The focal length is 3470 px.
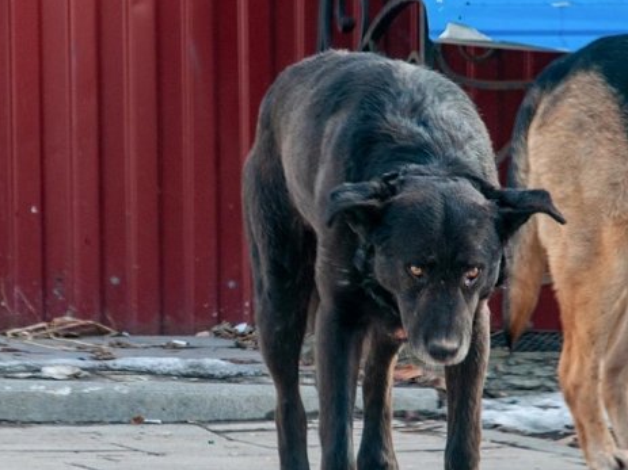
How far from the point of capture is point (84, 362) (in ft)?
54.4

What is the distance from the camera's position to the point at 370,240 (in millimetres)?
8719

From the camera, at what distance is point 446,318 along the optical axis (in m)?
8.36

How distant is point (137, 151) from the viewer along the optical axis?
1941 centimetres

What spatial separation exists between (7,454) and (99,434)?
1506 mm

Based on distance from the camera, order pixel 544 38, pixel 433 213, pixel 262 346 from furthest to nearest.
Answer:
pixel 544 38, pixel 262 346, pixel 433 213

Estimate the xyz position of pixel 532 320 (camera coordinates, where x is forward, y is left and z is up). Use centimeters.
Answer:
(1917, -121, -47)

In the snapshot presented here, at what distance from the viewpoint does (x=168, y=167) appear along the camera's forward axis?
1956 centimetres

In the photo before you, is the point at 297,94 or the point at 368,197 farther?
the point at 297,94

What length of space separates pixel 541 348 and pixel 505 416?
3343mm

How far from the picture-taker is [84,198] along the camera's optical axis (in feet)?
63.3

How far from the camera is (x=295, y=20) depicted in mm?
19699

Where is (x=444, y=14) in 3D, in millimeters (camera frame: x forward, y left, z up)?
(15394, -578, 981)

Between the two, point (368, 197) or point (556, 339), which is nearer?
point (368, 197)

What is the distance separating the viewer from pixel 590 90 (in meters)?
13.8

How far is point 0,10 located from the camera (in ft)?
62.2

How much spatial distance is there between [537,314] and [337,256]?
10.4 meters

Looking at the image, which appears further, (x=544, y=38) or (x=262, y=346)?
(x=544, y=38)

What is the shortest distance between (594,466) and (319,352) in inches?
149

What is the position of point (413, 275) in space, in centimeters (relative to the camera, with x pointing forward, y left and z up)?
(850, -24, -10)

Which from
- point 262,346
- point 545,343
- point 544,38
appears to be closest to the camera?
point 262,346

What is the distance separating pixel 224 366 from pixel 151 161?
10.2ft

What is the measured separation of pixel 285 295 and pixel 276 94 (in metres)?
0.88
